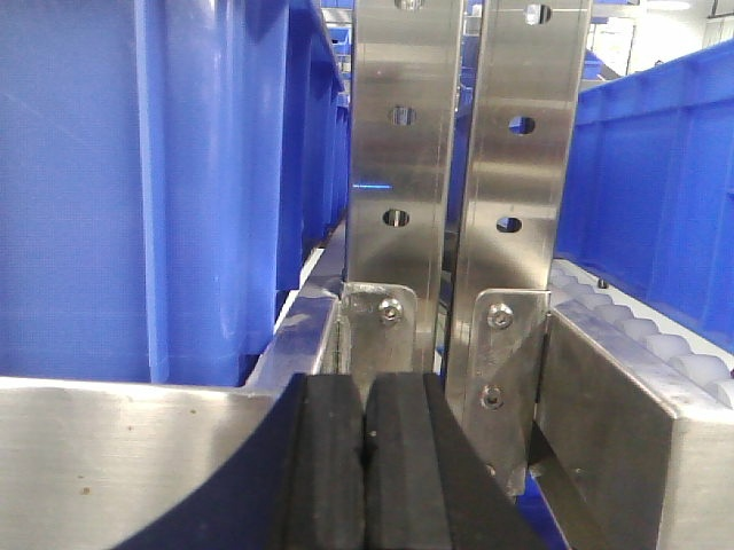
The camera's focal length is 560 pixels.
Operator: Work out how far pixel (163, 440) is from the camera's viewpoint. (Unit: cm) Leave out the unit.
Robot: 16
Operator: What is the Euclidean distance between pixel (444, 178) and pixel (59, 152) (cm)? Leave out the unit.
Robot: 16
Operator: How much distance separates the camera from pixel (614, 193) (cm)? Leave out the unit.
Robot: 45
